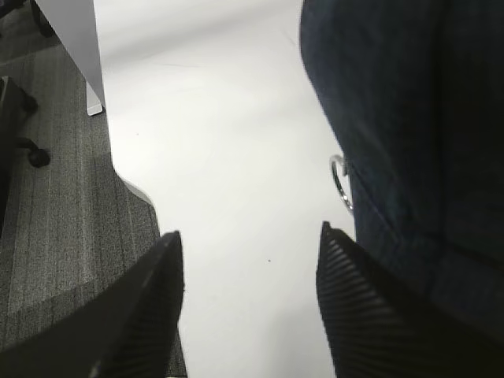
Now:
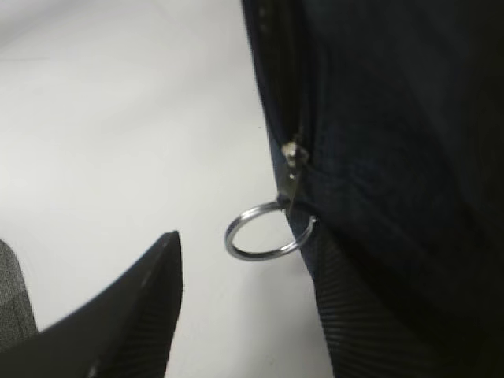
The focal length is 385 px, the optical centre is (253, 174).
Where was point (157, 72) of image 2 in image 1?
[282, 91]
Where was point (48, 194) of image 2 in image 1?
[183, 167]
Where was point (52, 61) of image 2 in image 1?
[197, 73]
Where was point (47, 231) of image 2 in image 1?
[180, 193]
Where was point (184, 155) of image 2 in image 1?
[298, 154]
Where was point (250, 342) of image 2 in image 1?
hidden
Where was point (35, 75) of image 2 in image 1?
[182, 82]
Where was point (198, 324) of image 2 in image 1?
[297, 280]
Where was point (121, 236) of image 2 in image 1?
[239, 206]
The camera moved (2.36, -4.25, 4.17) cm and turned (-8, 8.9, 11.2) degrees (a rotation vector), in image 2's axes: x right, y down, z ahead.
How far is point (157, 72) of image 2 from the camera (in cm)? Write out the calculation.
Same point in image 1: (282, 91)
Lens distortion: small
Corrected for the turn = (282, 91) rotated by (8, -8.9, -11.2) degrees = (199, 34)
Disparity in x = 199 - 157 = 42 px
Pixels from centre = 199 - 253 = -54 px
Depth = (focal length * move right - pixels from centre * move ahead) / disparity = (385 * 2.36 - (-54) * 4.17) / 42 = (908.6 - (-225.18)) / 42 = 1133.78 / 42 = 27.0 cm
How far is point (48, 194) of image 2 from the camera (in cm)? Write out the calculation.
Same point in image 1: (183, 167)
Lens distortion: small
Corrected for the turn = (183, 167) rotated by (8, -8.9, -11.2) degrees = (113, 132)
Disparity in x = 113 - 48 = 65 px
Pixels from centre = 113 - 253 = -140 px
Depth = (focal length * move right - pixels from centre * move ahead) / disparity = (385 * 2.36 - (-140) * 4.17) / 65 = (908.6 - (-583.8)) / 65 = 1492.4 / 65 = 23.0 cm
